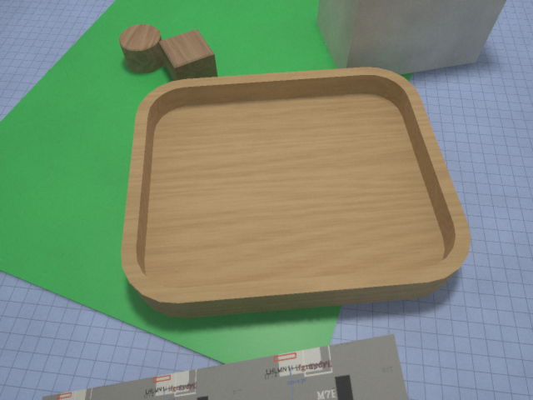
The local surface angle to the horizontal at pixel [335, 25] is 90 deg.
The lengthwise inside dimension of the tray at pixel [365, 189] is 171 mm.
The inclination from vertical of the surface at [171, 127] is 90 deg.
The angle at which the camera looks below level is 58 deg.
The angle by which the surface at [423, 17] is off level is 90 deg.
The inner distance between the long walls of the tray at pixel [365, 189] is 143 mm.
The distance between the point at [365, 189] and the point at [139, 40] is 201 mm.
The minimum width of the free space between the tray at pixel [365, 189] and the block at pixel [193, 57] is 15 mm.
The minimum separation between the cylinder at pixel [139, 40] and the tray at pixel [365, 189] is 44 mm.
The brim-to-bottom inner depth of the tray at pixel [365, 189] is 17 mm.
